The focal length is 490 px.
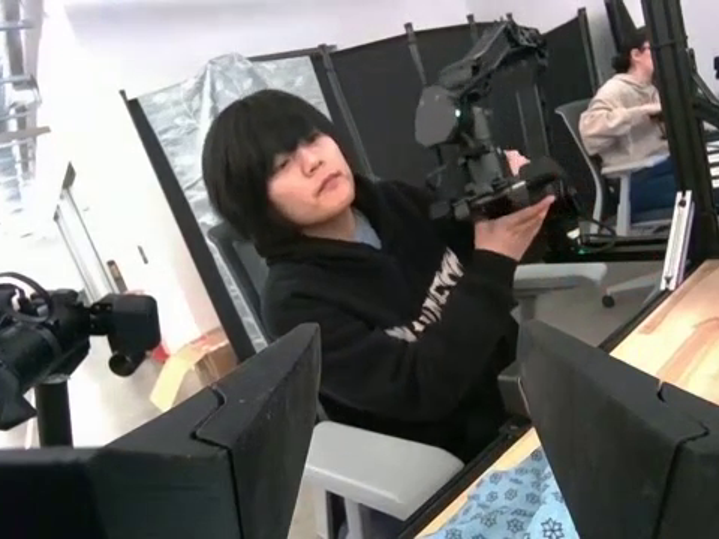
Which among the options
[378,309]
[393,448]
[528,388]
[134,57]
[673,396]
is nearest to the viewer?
[673,396]

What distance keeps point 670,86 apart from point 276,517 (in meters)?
0.817

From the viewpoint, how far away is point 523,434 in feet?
1.537

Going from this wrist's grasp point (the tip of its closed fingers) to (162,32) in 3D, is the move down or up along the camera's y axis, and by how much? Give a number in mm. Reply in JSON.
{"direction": "up", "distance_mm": 1388}

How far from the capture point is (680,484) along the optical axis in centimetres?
5.3

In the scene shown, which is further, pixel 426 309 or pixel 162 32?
pixel 162 32

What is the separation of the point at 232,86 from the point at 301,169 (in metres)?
1.895

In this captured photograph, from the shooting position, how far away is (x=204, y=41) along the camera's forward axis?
2.903 meters

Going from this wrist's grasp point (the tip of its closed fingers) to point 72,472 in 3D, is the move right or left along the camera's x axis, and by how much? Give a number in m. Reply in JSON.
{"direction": "left", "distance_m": 0.037}

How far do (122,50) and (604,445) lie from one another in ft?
10.820

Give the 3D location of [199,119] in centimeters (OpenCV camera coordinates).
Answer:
(-74.5, -70.7, 232.1)

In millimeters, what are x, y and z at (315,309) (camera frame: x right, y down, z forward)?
(-53, 48, 602)

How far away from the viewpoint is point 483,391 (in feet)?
1.877

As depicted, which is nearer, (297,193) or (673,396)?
(673,396)

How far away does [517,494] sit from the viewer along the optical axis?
0.365 m

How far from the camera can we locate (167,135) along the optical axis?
7.535 ft

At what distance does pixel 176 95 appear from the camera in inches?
90.86

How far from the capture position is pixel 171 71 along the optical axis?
2.842m

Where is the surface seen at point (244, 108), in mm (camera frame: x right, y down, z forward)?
(-148, -209, 640)

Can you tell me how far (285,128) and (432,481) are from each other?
1.484ft

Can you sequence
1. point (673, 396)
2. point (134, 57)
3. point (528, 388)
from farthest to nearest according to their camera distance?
point (134, 57), point (528, 388), point (673, 396)

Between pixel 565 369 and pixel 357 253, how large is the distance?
569 mm

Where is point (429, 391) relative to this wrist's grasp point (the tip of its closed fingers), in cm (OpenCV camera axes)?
(6.5, 12.2, 45.0)

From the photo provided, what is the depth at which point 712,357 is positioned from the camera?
47.6 centimetres

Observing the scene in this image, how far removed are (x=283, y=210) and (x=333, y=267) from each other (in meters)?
0.097

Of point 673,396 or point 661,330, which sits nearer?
point 673,396

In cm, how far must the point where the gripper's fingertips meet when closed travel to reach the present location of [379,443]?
46.6
